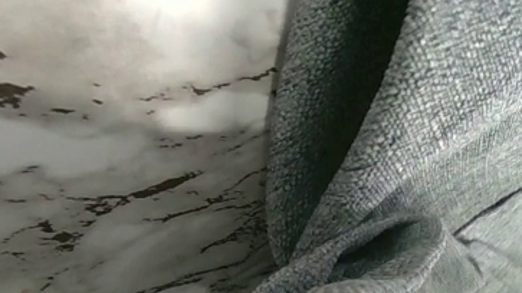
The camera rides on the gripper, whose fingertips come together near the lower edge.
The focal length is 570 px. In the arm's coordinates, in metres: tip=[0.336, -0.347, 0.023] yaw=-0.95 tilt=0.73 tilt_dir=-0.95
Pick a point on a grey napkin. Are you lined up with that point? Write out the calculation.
Grey napkin: at (493, 69)
Where the gripper would land if lowered vertically: (293, 272)
Offset right in the image ≈ 0.033 m
Offset up in the image ≈ 0.063 m
Image right, in the arm's axes = (cos(yaw), sin(yaw)) = (cos(-0.95), sin(-0.95)) = (0.582, -0.813)
Image up, in the arm's axes = (-sin(yaw), cos(yaw)) = (0.813, 0.582)
Move = offset right × image right + offset up × image up = 0.033 × (0.582, -0.813) + 0.063 × (0.813, 0.582) = (0.070, 0.010) m
Target = tip + move = (0.336, -0.347) + (0.070, 0.010) = (0.406, -0.337) m
Length of the move = √(0.070² + 0.010²) = 0.071 m
Lined up (within 0.02 m)? 0.071 ≥ 0.02, so no
